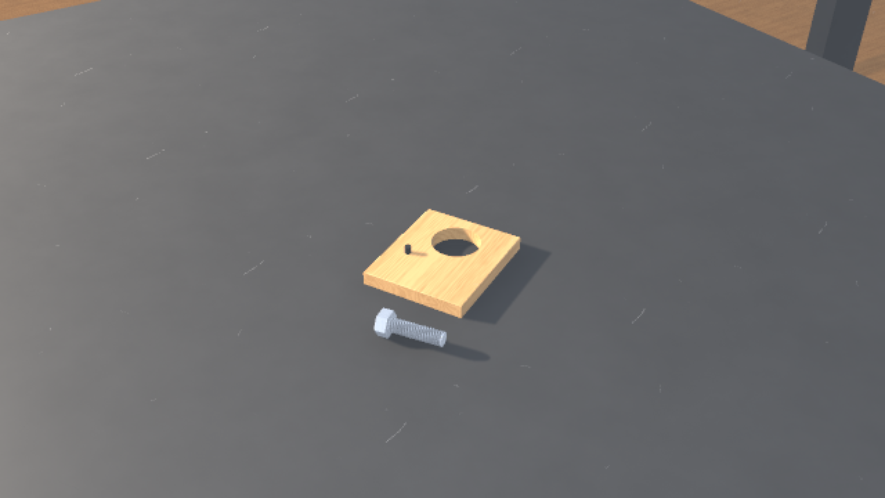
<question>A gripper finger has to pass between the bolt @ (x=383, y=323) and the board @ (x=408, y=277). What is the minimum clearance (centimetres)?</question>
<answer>3.2 centimetres</answer>
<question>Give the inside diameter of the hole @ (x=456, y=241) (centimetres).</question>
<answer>4.2 centimetres</answer>
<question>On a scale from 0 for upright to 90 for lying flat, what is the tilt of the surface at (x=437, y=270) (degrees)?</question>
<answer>90 degrees</answer>
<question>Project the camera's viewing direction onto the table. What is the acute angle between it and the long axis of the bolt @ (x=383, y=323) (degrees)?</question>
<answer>68 degrees</answer>
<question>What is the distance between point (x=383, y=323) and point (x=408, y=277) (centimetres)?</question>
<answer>6.3 centimetres</answer>
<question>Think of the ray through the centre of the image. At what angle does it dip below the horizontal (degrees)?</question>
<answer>36 degrees</answer>
